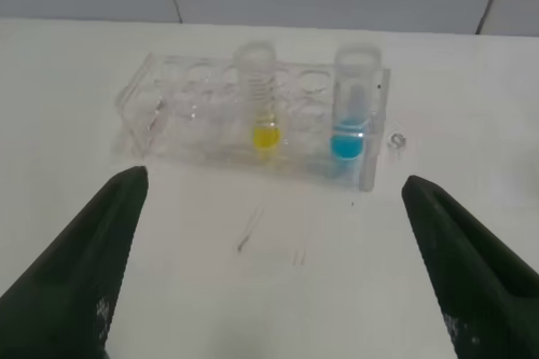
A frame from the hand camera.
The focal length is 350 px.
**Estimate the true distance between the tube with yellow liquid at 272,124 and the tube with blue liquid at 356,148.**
74 millimeters

